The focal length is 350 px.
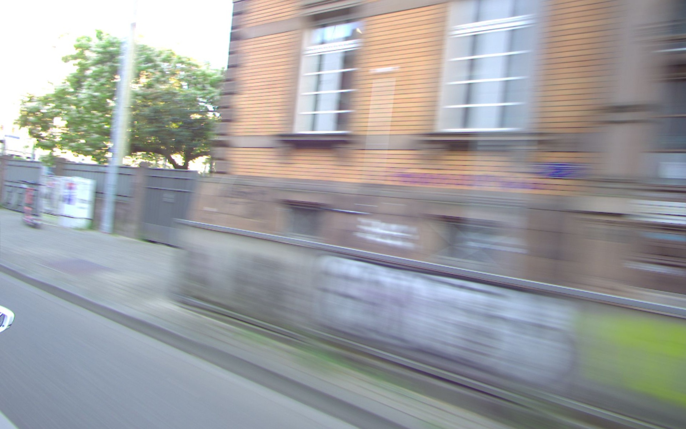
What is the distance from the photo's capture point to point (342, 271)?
3371 millimetres

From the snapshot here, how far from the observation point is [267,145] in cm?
747

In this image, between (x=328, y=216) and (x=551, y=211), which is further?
(x=328, y=216)

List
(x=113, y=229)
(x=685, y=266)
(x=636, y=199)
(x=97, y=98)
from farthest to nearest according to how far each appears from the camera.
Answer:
(x=97, y=98) → (x=113, y=229) → (x=685, y=266) → (x=636, y=199)

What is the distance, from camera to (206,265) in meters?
4.23

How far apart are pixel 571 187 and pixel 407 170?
93.9 inches

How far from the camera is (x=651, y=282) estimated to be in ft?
15.9

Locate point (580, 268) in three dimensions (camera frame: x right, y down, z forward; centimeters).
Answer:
(292, 53, 437)

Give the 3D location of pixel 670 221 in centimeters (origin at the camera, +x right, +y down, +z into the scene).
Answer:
(445, -4, 481)

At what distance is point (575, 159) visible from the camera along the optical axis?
4.85 meters

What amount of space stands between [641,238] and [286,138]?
18.8 feet

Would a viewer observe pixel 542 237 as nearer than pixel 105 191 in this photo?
Yes

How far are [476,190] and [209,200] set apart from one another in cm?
567

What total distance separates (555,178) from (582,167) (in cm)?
35

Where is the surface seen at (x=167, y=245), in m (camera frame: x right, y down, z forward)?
(-4.32, 0.50, 8.61)

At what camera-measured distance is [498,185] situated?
2.79m

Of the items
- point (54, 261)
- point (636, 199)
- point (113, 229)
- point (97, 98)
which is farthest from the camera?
point (97, 98)

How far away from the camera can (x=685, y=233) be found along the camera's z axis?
472cm

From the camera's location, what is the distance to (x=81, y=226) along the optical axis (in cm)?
998

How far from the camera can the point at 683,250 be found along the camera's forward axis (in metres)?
4.69

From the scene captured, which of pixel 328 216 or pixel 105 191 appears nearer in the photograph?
pixel 328 216

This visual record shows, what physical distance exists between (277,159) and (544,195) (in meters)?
4.91

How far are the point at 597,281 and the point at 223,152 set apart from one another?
286 inches
